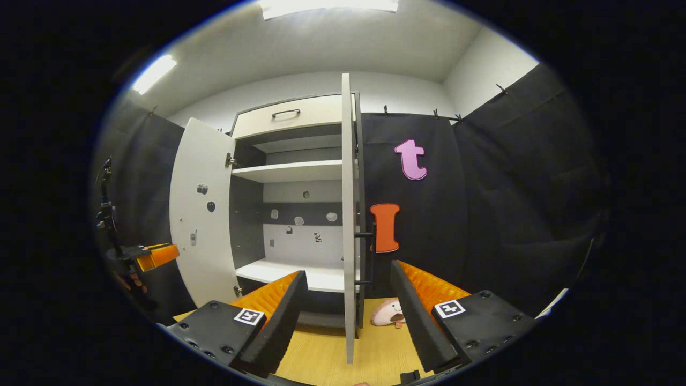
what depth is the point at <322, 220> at 77.9 cm.
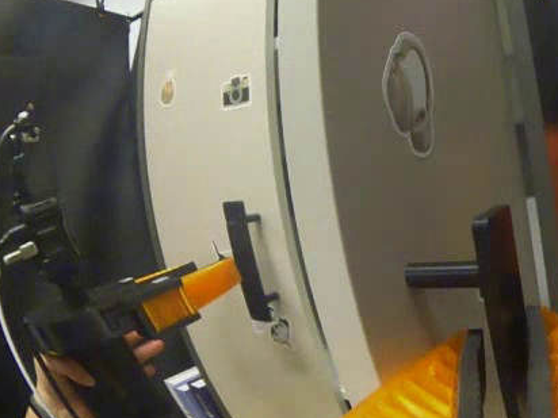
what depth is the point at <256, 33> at 44.7 cm.
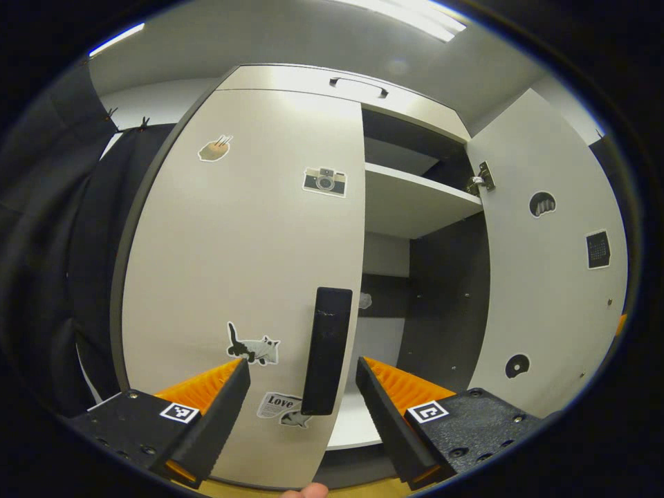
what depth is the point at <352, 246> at 22.3 cm.
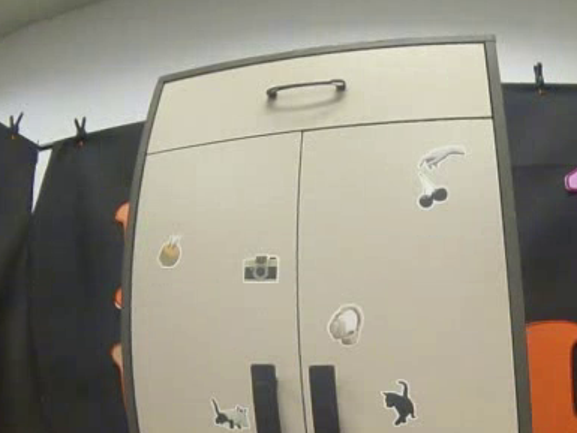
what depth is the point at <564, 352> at 82.9 cm.
